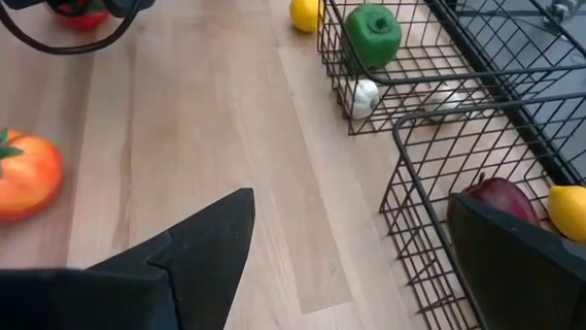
Someone behind the camera is looking at the lemon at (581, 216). Which way should they turn their head to see the whitish bulb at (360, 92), left or right?
left
Sweeping your eyes across this photo in one direction, from which side, right or left, should you start so that the whitish bulb is seen before the lemon?
left
Which is safer from a crop that removes the top part of the photo, the lemon or the whitish bulb?
the lemon
